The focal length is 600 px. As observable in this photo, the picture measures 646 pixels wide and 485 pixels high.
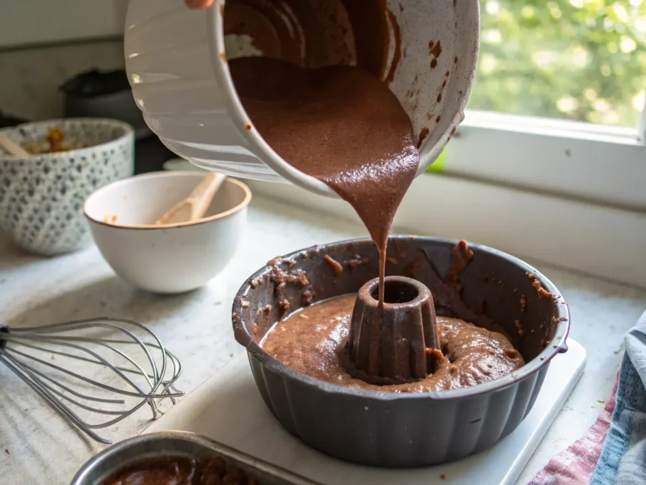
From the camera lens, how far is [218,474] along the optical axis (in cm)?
53

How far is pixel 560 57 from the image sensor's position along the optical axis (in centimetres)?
141

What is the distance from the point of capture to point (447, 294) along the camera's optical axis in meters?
0.75

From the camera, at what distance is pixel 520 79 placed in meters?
1.40

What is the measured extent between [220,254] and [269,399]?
0.29 m

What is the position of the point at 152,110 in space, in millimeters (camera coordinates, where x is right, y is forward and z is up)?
(-147, 517, 114)

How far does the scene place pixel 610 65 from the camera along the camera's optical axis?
4.09ft

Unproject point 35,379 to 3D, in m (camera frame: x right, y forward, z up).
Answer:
(-0.31, 0.64, -0.15)

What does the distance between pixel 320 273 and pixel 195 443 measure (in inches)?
10.5

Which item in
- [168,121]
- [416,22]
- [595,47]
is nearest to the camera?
[168,121]

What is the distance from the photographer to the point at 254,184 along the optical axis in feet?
4.19

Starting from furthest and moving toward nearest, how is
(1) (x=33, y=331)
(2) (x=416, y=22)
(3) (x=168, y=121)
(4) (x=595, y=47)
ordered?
(4) (x=595, y=47)
(1) (x=33, y=331)
(2) (x=416, y=22)
(3) (x=168, y=121)

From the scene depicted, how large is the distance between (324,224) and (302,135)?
1.77 feet

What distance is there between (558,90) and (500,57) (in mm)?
166

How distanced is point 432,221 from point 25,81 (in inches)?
35.4

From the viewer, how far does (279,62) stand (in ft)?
2.13

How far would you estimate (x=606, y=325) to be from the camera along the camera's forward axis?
78cm

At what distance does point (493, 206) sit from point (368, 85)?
17.2 inches

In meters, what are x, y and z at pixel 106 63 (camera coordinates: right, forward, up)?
(-0.51, 1.40, 0.42)

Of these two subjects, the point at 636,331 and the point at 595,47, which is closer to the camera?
the point at 636,331

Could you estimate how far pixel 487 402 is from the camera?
1.64 feet

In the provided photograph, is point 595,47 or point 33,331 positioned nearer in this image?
point 33,331

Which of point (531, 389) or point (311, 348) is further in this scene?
point (311, 348)
